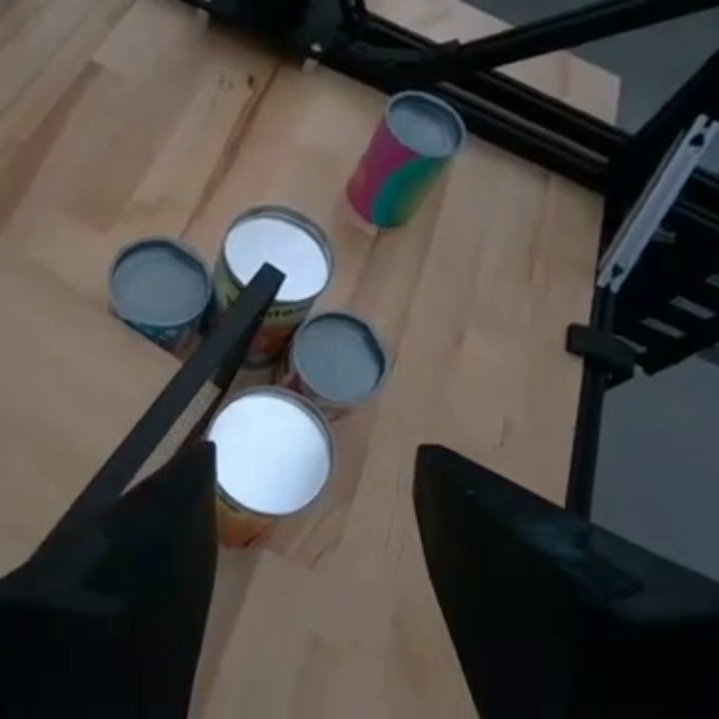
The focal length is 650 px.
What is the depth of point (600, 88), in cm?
69.1
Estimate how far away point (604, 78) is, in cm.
70.1
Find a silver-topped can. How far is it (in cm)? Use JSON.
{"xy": [162, 282], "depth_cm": 40.9}
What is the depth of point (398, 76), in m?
0.59
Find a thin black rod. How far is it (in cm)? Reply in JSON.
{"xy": [526, 40], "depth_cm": 53.0}
